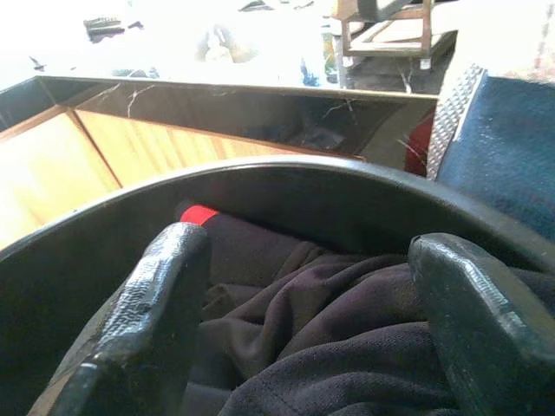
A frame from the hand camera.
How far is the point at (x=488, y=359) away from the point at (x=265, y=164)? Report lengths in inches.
~5.8 in
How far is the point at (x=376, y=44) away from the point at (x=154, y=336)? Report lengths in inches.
~19.2 in
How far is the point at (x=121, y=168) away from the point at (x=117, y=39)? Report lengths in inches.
~16.5 in
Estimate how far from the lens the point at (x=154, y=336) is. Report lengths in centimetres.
~6.1 cm
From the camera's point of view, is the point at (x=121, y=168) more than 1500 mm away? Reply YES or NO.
NO
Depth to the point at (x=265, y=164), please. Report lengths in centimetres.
~19.7 cm
